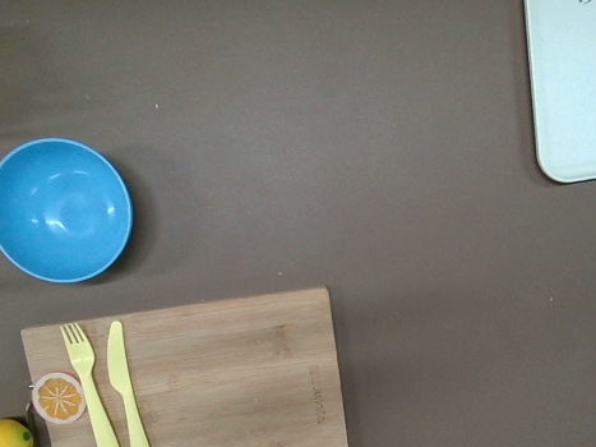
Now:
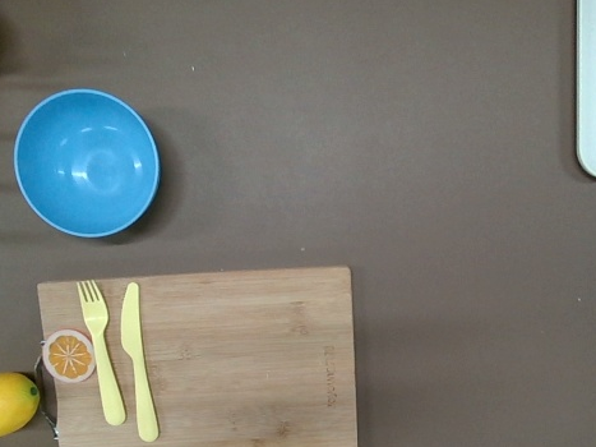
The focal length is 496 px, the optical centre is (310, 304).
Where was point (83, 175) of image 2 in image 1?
[57, 222]
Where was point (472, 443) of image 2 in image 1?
[461, 446]
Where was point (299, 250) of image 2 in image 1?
[276, 275]
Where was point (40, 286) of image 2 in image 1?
[23, 332]
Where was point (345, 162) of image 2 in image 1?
[314, 186]
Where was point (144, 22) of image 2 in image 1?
[104, 64]
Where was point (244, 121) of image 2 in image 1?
[211, 154]
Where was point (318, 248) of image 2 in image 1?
[295, 271]
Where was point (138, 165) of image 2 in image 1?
[110, 206]
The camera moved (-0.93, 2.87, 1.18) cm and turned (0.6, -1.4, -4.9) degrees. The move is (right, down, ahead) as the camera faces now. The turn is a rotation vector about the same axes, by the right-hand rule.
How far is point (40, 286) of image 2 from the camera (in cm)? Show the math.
Same point in image 1: (23, 332)
Lens distortion: small
Without the rotation = (23, 332) rotated by (-0.6, 1.4, 4.9) degrees = (37, 313)
Parallax in y = 313 − 286 = 27 px
Pixels from centre = 313 − 304 = 9 px
Depth = (focal length × move down − pixels from centre × move ahead) ÷ parallax = (496 × 2.87 − 9 × 1.18) ÷ 27 = (1423.52 − 10.62) ÷ 27 = 1412.9 ÷ 27 = 52.3 cm
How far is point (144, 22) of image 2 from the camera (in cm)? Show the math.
Same point in image 1: (104, 64)
Lens distortion: small
Without the rotation = (104, 64) rotated by (-0.6, 1.4, 4.9) degrees = (140, 57)
Parallax in y = 57 − 22 = 35 px
Pixels from centre = 57 − 304 = -247 px
Depth = (focal length × move down − pixels from centre × move ahead) ÷ parallax = (496 × 2.87 − (-247) × 1.18) ÷ 35 = (1423.52 − (-291.46)) ÷ 35 = 1714.98 ÷ 35 = 49.0 cm
